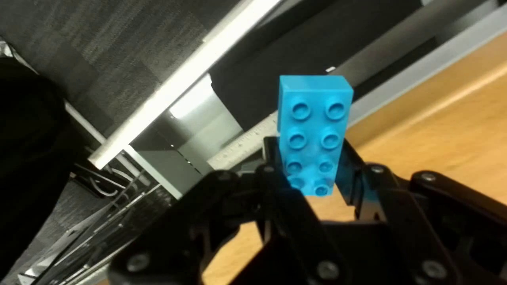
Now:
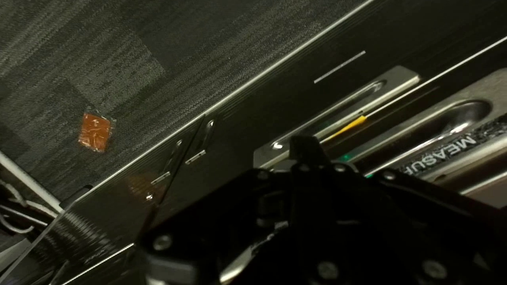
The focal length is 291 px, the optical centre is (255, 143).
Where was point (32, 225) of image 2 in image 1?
[116, 190]
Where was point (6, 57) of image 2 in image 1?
[95, 46]
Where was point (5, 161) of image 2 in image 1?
[96, 134]
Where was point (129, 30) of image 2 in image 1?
[189, 12]
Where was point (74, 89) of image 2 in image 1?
[146, 69]
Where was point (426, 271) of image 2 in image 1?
on the gripper
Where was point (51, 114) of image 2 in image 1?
[129, 92]
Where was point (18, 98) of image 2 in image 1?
[104, 80]
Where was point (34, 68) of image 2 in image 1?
[116, 53]
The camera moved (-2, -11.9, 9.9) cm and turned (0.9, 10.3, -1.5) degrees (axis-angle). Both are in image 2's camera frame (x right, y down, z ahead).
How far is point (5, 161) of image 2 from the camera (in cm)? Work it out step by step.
Match in image 1: (96, 134)
Lens distortion: small
With the camera's turn undone = (96, 134) rotated by (-0.9, -10.3, 1.5) degrees = (20, 132)
Disparity in y = 132 - 161 = -29 px
Pixels from centre = 132 - 143 = -11 px
Depth = (focal length · move down - pixels from centre · move ahead) / disparity = (291 · (-11.9) - (-11) · 9.9) / (-29) = (-3462.9 - (-108.9)) / (-29) = -3354 / (-29) = 115.7 cm
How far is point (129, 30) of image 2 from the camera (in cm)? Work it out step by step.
Match in image 1: (189, 12)
Lens distortion: small
With the camera's turn undone = (189, 12) rotated by (-0.9, -10.3, 1.5) degrees = (135, 8)
Disparity in y = 8 - 30 = -22 px
Pixels from centre = 8 - 143 = -135 px
Depth = (focal length · move down - pixels from centre · move ahead) / disparity = (291 · (-11.9) - (-135) · 9.9) / (-22) = (-3462.9 - (-1336.5)) / (-22) = -2126.4 / (-22) = 96.7 cm
